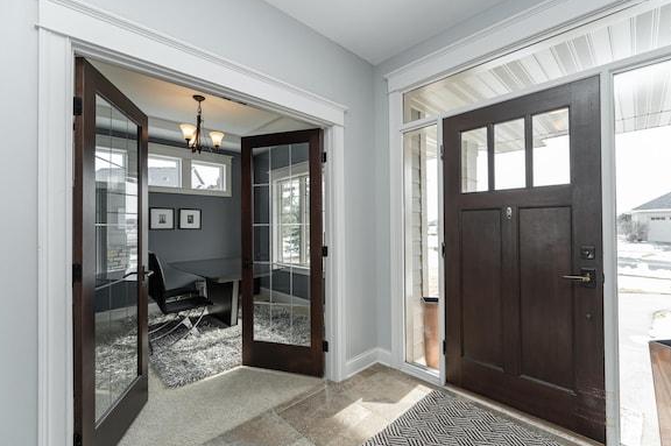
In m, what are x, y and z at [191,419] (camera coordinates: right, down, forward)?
(-0.96, 1.32, 2.14)

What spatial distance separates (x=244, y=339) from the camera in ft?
9.74

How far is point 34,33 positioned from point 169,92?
235 cm

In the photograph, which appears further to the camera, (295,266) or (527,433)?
(295,266)

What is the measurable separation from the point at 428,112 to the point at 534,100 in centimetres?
85

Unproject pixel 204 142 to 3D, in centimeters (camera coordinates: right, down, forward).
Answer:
(-219, -135, 528)

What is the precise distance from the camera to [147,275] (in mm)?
2296

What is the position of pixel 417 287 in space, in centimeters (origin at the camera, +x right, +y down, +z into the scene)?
(77, 60, 289)

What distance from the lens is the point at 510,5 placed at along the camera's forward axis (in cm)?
211

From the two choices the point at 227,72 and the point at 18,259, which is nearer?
the point at 18,259

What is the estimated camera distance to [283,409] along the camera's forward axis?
224cm

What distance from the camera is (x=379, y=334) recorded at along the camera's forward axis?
3018 mm

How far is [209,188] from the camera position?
5.54 metres

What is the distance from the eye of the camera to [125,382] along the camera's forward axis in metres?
2.08

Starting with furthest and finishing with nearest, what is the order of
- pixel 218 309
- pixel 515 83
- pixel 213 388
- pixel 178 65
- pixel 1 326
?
pixel 218 309 → pixel 213 388 → pixel 515 83 → pixel 178 65 → pixel 1 326

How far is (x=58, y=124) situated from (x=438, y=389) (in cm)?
292

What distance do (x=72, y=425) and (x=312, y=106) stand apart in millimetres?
2366

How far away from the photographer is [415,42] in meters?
2.64

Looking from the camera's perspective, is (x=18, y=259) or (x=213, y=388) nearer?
(x=18, y=259)

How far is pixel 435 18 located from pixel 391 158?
1120mm

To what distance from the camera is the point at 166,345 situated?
3423mm

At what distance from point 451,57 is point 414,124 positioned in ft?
1.86

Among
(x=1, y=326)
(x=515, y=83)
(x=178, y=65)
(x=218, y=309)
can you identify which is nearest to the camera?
(x=1, y=326)
